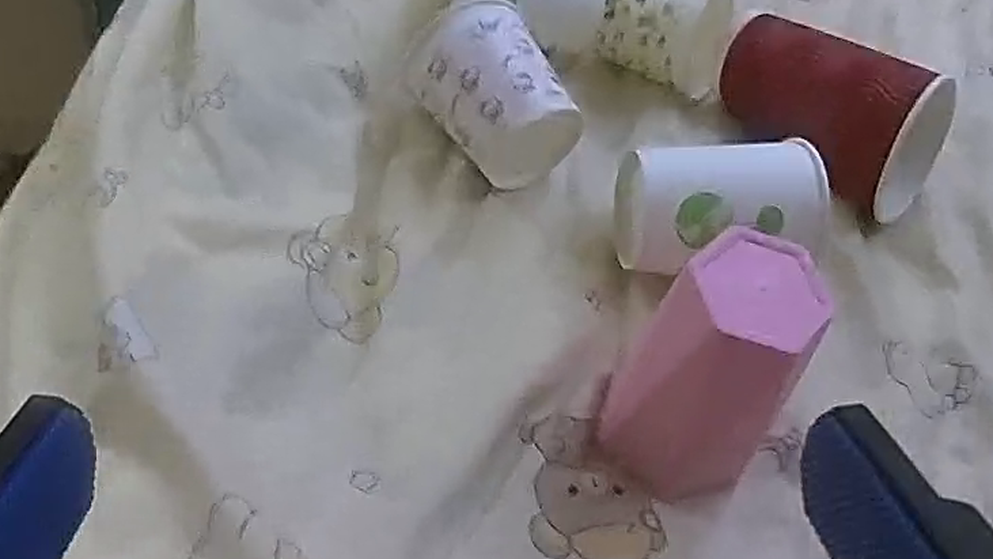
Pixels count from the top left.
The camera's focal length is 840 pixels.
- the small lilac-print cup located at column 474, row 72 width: 0.058 m
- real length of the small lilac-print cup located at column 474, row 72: 0.088 m
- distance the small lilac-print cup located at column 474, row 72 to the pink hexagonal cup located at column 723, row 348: 0.182 m
